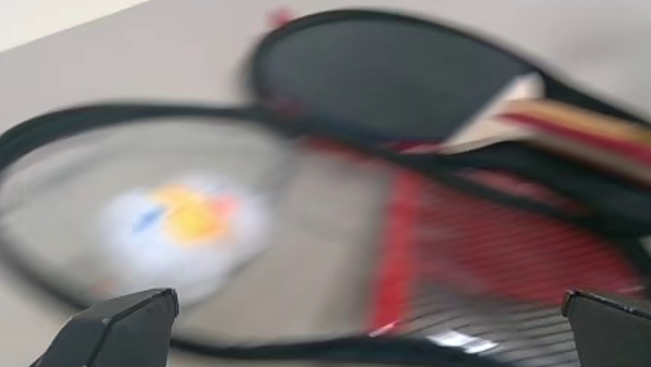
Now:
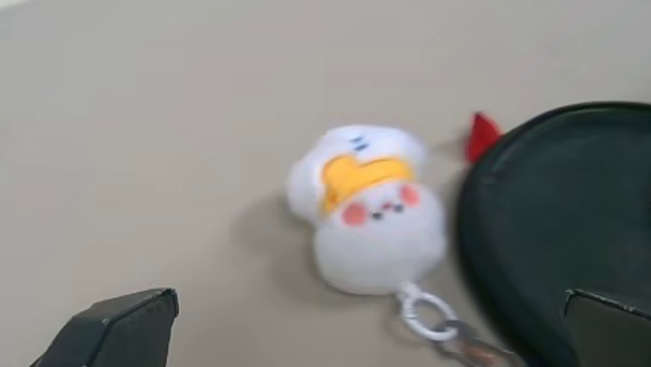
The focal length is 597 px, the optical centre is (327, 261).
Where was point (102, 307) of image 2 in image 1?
on the gripper
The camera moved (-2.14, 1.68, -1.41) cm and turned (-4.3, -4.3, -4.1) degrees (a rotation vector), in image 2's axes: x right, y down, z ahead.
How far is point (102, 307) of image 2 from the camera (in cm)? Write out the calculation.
Same point in image 1: it moves with the camera, so can't triangulate
Estimated depth ≈ 8.6 cm
